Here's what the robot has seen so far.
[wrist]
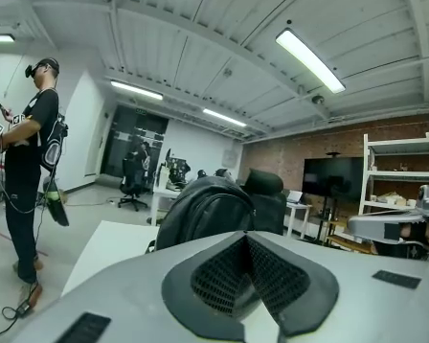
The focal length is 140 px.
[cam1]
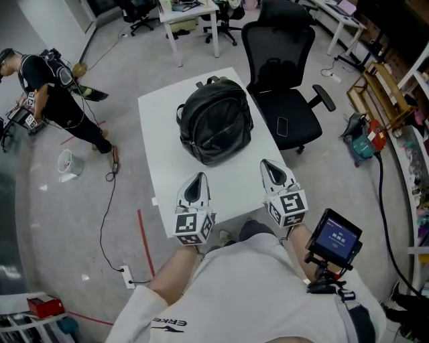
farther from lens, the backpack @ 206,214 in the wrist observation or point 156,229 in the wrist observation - Point 156,229 in the wrist observation
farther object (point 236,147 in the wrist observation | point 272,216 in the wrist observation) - Point 236,147 in the wrist observation
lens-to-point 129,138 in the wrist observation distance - 4.4 m
